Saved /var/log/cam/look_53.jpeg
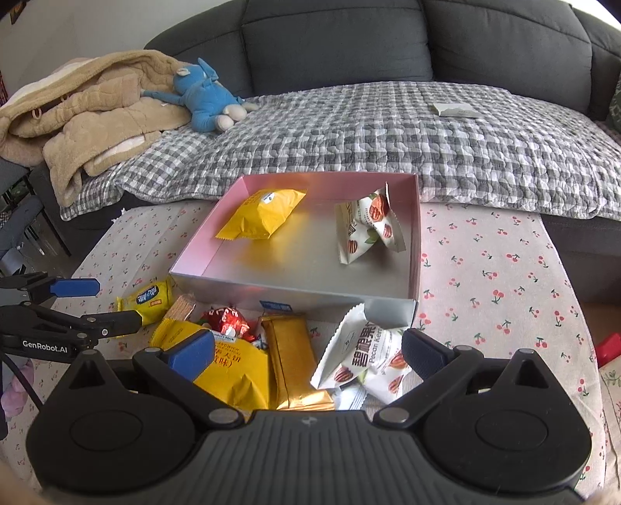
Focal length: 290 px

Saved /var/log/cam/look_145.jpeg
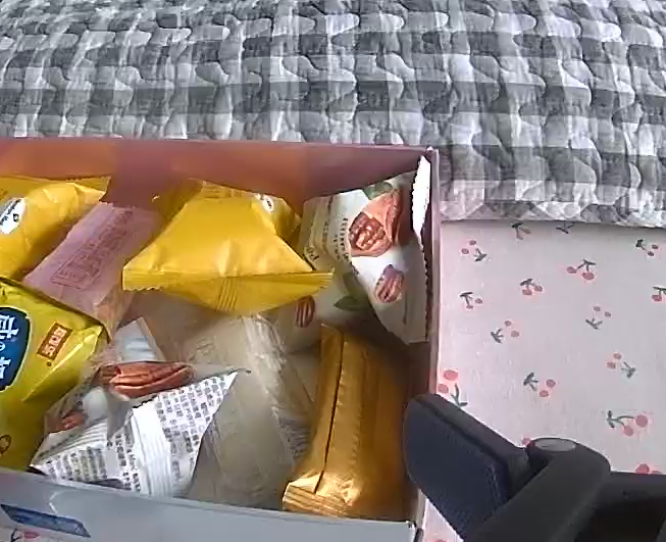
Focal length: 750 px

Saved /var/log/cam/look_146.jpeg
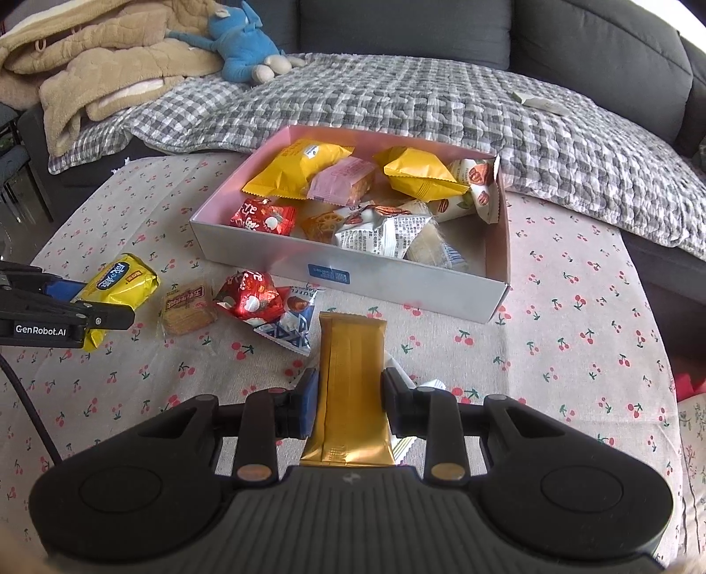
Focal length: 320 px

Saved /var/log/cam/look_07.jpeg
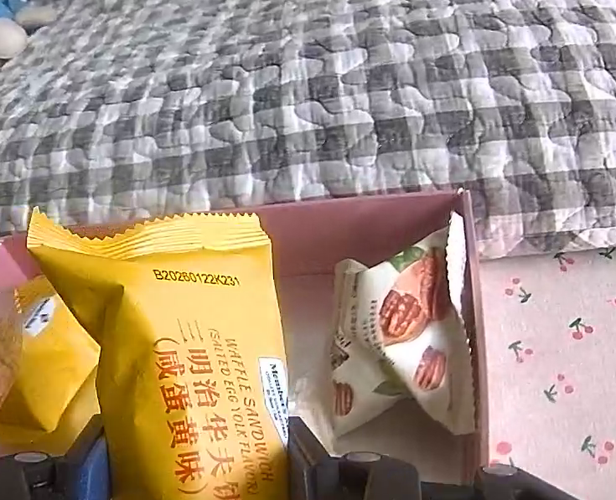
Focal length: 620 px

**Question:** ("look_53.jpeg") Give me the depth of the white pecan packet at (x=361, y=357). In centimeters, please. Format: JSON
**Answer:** {"estimate_cm": 18.5}

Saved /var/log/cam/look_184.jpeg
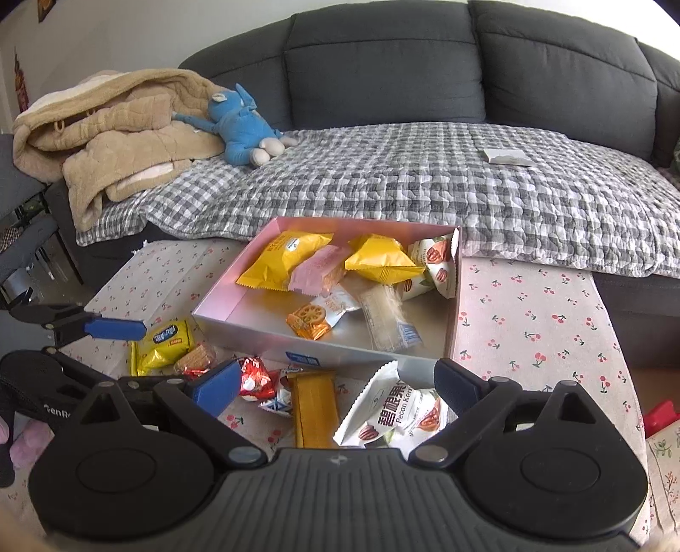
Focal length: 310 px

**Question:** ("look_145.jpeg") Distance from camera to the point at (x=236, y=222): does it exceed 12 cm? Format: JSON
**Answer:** {"estimate": true}

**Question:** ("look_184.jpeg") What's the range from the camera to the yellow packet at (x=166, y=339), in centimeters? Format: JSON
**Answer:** {"estimate_cm": 32.0}

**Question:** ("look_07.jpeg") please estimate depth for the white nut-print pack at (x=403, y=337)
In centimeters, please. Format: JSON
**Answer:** {"estimate_cm": 21.2}

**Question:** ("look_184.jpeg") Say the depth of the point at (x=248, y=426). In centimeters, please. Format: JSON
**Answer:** {"estimate_cm": 24.4}

